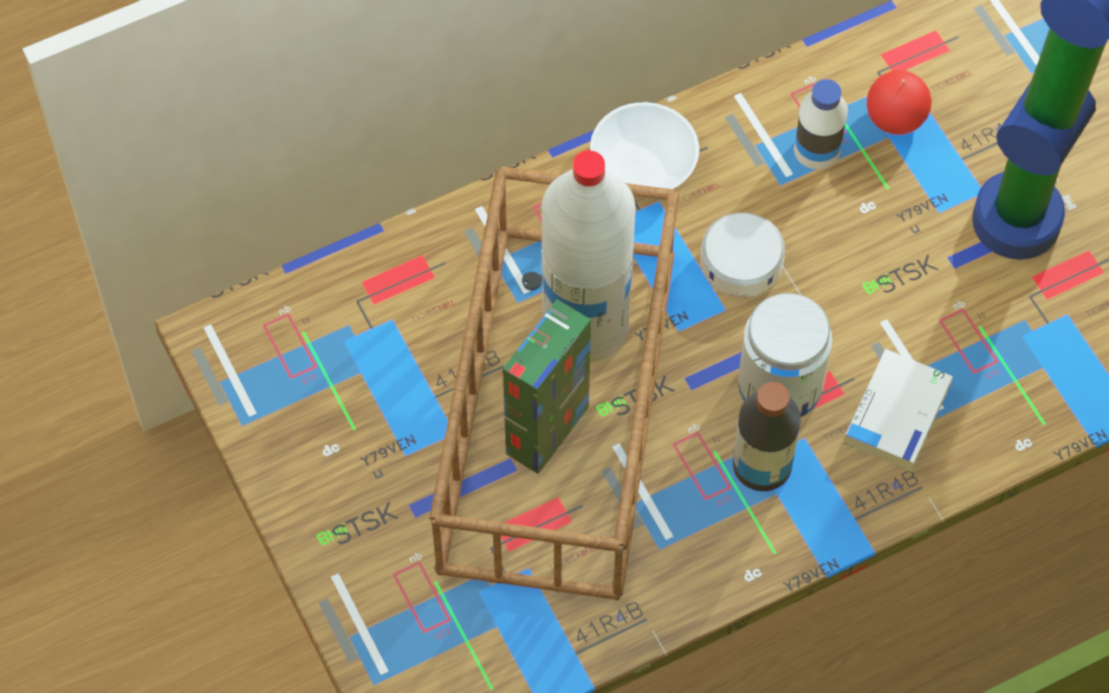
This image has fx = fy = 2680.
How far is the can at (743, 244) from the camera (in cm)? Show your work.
Physical span ~ 8.9 cm
Edge pixels: (737, 297), (747, 213)
Span in the image = sqrt((747 - 737)**2 + (297 - 213)**2) = 85 px
Depth = focal length * physical span / span in the image = 2680 * 8.9 / 85 = 280.6 cm
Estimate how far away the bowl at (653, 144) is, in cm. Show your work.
Physical span ~ 11.2 cm
Edge pixels: (592, 136), (698, 150)
Span in the image = sqrt((698 - 592)**2 + (150 - 136)**2) = 107 px
Depth = focal length * physical span / span in the image = 2680 * 11.2 / 107 = 280.5 cm
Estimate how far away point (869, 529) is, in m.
2.62
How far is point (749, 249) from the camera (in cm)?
273.2
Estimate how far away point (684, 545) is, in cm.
261.7
